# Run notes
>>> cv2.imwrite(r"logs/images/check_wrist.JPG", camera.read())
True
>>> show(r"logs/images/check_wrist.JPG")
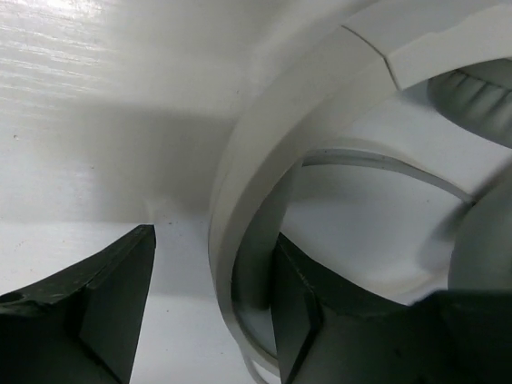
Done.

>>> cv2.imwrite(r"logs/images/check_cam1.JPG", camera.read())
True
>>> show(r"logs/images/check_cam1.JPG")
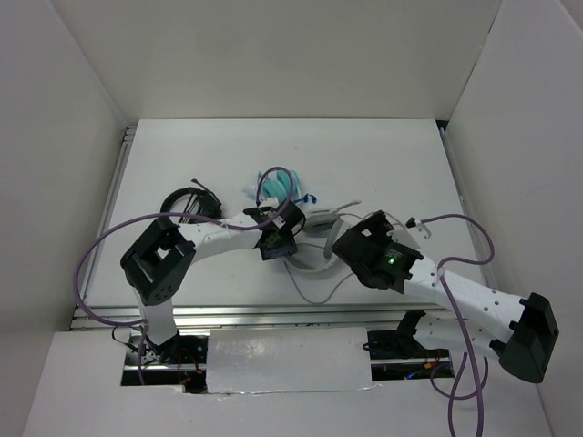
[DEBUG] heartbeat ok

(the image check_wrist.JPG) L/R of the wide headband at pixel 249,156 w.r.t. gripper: right
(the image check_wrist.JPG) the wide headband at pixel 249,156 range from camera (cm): 10.2
